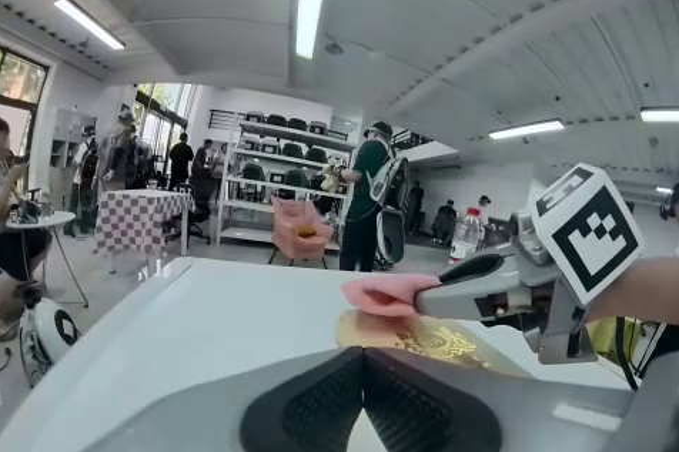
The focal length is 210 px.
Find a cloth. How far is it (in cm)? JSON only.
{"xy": [388, 295], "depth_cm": 21.4}
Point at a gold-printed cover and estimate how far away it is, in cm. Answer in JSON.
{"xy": [450, 341], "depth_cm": 23.7}
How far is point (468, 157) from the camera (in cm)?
495.7
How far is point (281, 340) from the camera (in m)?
0.260
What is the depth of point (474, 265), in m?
0.212
